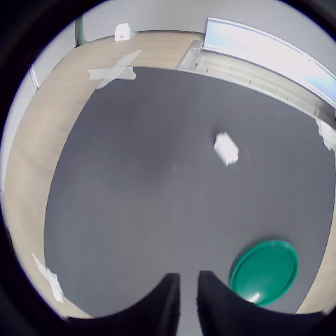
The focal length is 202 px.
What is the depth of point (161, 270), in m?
0.176
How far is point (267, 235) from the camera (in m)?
0.191
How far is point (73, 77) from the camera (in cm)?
25.4
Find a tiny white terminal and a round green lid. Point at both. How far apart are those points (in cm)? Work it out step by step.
Tiny white terminal: at (226, 148), depth ≈ 19.7 cm
Round green lid: at (266, 271), depth ≈ 17.7 cm
Offset in the image plane ≈ 14.2 cm
Depth offset = 19.7 − 17.7 = 2.0 cm
Total distance = √(offset in the image plane² + depth offset²) = √(14.2² + 2.0²) = 14.3 cm
